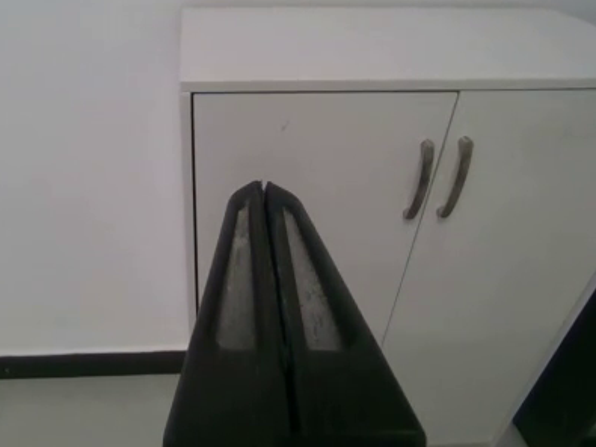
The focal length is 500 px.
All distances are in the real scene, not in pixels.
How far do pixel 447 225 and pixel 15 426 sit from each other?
2.563 feet

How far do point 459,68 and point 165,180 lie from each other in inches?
16.37

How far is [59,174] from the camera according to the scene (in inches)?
25.51

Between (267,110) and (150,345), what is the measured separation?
63.3 cm

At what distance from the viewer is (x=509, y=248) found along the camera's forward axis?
0.540m

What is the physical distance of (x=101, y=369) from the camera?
34.68 inches

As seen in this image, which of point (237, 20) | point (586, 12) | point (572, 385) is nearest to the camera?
point (237, 20)

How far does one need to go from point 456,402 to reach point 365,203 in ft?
1.251

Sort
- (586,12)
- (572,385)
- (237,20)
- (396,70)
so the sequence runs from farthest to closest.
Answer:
(572,385) → (586,12) → (237,20) → (396,70)

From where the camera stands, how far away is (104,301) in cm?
80.1

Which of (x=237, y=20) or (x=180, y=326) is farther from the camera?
(x=180, y=326)

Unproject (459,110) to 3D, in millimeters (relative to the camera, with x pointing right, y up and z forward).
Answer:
(130, 92, 431)

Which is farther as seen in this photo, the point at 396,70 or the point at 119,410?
the point at 119,410

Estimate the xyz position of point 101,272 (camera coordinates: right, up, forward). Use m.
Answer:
(-0.315, -0.079, 0.764)

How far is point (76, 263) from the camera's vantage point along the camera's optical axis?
0.743 meters

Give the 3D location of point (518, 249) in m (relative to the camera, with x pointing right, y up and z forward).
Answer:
(0.220, -0.027, 0.544)

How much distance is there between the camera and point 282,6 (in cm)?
58.4

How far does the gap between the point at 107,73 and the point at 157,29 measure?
83mm

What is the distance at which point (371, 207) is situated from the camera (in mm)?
471

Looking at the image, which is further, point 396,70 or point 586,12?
point 586,12

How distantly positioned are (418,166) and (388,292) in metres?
0.155

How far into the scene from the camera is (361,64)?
0.422m

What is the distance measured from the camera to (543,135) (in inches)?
18.22
